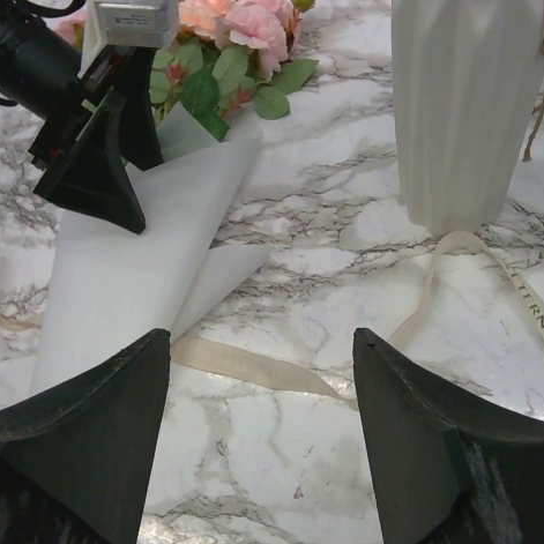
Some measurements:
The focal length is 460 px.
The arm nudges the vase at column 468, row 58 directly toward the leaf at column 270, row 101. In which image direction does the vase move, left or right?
left
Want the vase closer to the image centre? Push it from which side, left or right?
right
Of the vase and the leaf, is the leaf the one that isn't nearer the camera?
yes
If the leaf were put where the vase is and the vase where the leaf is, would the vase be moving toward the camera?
no
